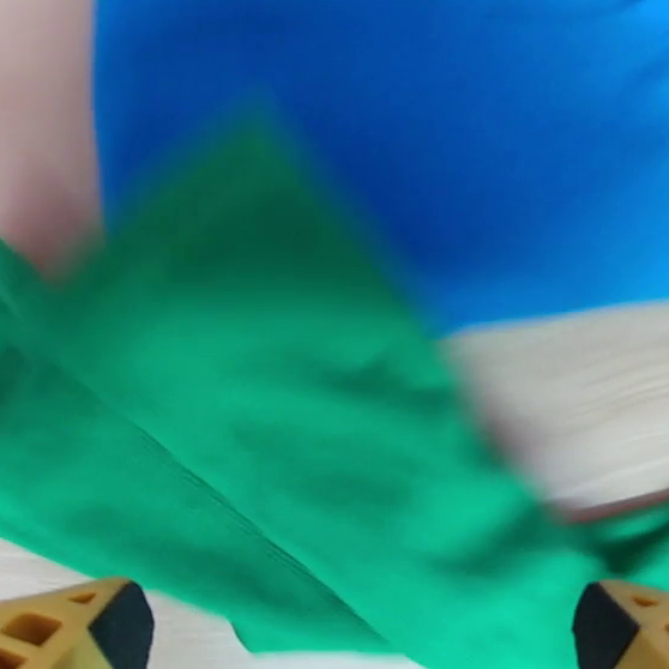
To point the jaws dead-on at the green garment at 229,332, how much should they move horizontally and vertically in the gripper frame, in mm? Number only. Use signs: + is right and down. [-32, -39]
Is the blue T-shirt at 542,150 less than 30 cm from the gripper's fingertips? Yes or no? yes
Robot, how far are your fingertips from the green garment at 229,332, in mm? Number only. 71
